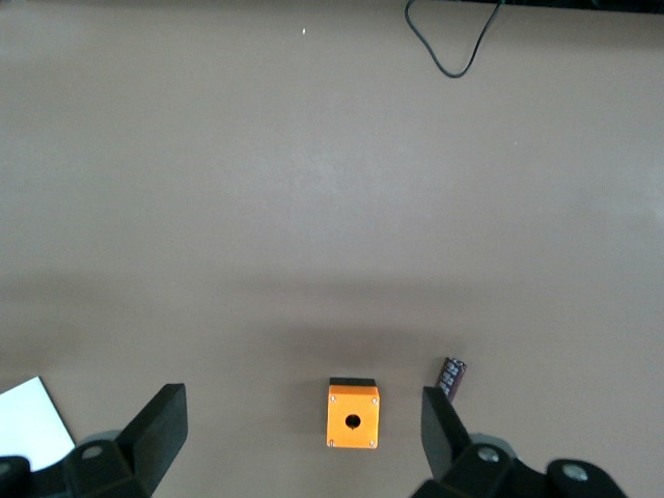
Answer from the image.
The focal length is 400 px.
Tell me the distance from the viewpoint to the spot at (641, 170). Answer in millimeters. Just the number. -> 592
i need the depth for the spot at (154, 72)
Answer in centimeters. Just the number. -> 58.6
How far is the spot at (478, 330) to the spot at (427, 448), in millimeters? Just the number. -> 518
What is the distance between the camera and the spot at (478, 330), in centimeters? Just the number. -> 61.6
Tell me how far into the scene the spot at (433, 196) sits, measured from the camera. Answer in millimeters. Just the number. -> 598
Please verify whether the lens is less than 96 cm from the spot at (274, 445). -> Yes
